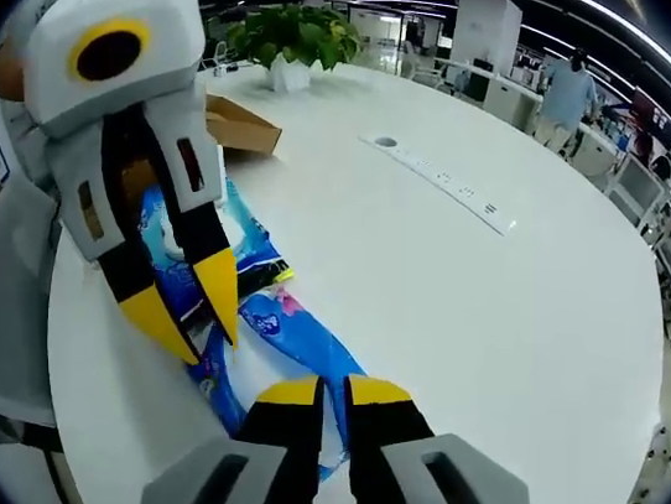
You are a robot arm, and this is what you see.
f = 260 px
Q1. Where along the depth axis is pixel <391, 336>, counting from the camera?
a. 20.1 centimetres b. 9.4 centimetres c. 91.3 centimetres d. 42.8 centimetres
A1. a

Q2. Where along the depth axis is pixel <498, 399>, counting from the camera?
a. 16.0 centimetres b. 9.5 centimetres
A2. a

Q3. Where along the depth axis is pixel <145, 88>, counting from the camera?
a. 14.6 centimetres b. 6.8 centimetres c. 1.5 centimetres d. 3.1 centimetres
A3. b

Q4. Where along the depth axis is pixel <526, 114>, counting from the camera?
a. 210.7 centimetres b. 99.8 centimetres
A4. a

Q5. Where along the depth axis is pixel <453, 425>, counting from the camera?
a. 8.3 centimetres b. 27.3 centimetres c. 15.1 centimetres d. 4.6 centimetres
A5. c

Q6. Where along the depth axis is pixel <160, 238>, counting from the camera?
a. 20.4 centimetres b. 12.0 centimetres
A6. a

